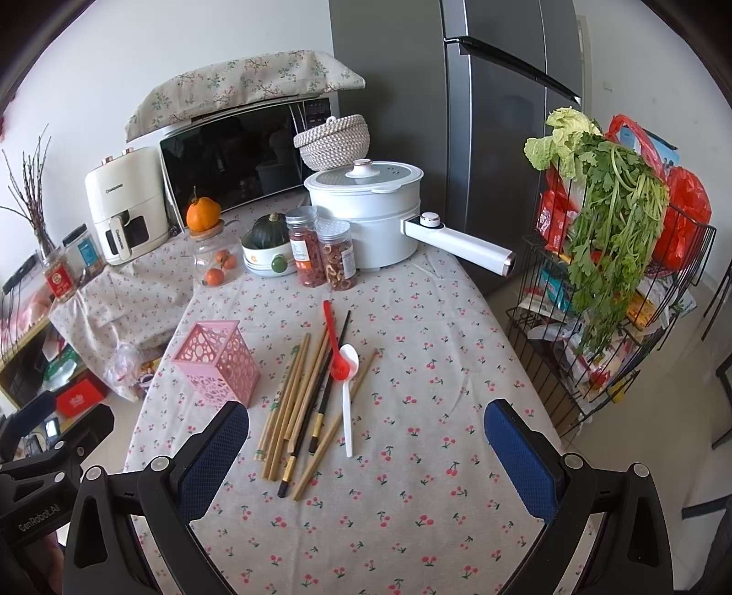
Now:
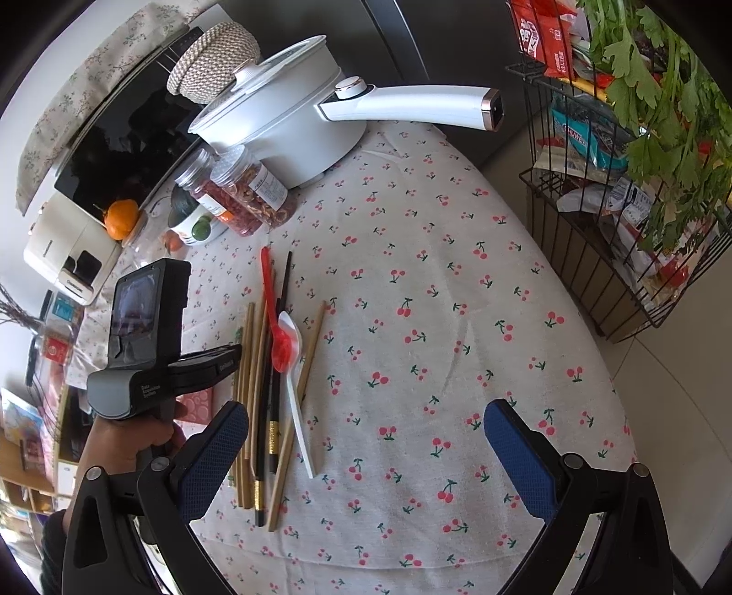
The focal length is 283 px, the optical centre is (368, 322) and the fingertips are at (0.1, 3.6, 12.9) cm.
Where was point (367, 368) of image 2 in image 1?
[402, 393]
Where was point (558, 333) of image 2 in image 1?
[520, 391]
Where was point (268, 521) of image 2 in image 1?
[294, 492]
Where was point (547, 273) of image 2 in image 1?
[517, 363]
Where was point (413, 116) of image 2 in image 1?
[460, 253]
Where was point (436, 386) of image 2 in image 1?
[447, 409]
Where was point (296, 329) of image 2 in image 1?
[356, 357]
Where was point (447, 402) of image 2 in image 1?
[453, 418]
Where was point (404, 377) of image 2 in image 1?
[427, 401]
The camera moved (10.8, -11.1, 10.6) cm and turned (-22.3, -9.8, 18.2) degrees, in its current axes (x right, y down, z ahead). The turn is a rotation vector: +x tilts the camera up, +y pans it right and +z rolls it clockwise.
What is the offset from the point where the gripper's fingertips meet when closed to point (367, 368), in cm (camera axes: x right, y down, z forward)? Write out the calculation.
Match in image 1: (402, 393)
Lens distortion: small
Corrected for the turn = (402, 393) rotated by (22.3, 9.8, -18.2) degrees = (455, 261)
Shift in y = 261 - 368 = -107 px
Pixels from centre = 261 - 322 = -61 px
Depth = (focal length · move down - pixels from centre · move ahead) / shift = (283 · (-11.1) - (-61) · 10.6) / (-107) = (-3141.3 - (-646.6)) / (-107) = -2494.7 / (-107) = 23.3 cm
Right of the camera = (x - centre x) · depth / focal length = (367 - 368) · 23.3 / 283 = -0.1 cm
Down from the camera = (y - centre y) · depth / focal length = (368 - 322) · 23.3 / 283 = 3.8 cm
From the fingertips = (right, down, depth) - fingertips = (-0.1, 3.8, 23.3) - (0.1, 3.6, 12.9) = (-0.2, 0.2, 10.4) cm
Would the fingertips close on that exact spot? no
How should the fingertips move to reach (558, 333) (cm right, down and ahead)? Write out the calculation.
Match in image 1: (520, 391)
Lens distortion: noticeable, but triangulation still works here
Corrected for the turn = (520, 391) rotated by (22.3, 9.8, -18.2) degrees = (590, 216)
Shift in y = 216 - 333 = -117 px
Pixels from centre = 216 - 322 = -106 px
Depth = (focal length · move down - pixels from centre · move ahead) / shift = (283 · (-11.1) - (-106) · 10.6) / (-117) = (-3141.3 - (-1123.6)) / (-117) = -2017.7 / (-117) = 17.2 cm
Right of the camera ≈ 13.9 cm
Down from the camera ≈ 0.8 cm
From the fingertips = (right, down, depth) - fingertips = (13.9, 0.8, 17.2) - (0.1, 3.6, 12.9) = (13.8, -2.8, 4.3) cm
Would the fingertips close on that exact spot? no
